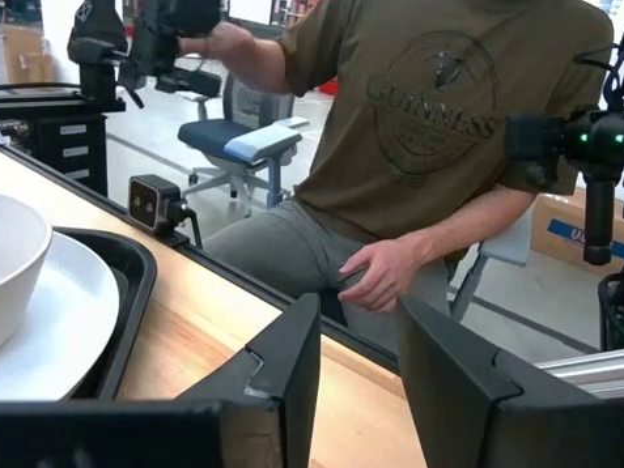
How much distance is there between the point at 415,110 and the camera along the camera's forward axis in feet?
1.870

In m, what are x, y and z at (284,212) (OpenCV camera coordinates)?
(-0.046, -0.036, 0.712)

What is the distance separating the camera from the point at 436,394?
7.7 cm

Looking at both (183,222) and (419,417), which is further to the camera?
(183,222)

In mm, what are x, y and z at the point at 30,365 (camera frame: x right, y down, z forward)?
(-163, 76, 246)

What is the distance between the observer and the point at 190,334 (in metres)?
0.317

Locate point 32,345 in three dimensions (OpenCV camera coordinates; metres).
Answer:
(-0.170, 0.068, 0.258)

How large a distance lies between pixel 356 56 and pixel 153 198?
362 millimetres

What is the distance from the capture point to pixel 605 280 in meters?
0.434

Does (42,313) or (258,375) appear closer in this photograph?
(258,375)

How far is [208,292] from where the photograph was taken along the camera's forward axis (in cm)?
36.6

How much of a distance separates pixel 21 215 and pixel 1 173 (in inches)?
11.20

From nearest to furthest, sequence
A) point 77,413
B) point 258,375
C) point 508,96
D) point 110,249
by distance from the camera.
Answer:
point 77,413 < point 258,375 < point 110,249 < point 508,96

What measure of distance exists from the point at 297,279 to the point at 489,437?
61.0 centimetres

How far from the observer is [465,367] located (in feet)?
0.218

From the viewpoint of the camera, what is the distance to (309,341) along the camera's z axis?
8.0 centimetres

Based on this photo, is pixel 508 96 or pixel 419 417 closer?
pixel 419 417

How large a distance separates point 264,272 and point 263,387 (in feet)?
1.953

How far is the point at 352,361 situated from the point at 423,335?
8.97 inches

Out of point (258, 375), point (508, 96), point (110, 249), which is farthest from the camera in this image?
point (508, 96)

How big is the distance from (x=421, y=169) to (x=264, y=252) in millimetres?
265

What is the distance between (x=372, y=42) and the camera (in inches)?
22.91

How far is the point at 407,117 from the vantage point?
0.578 meters
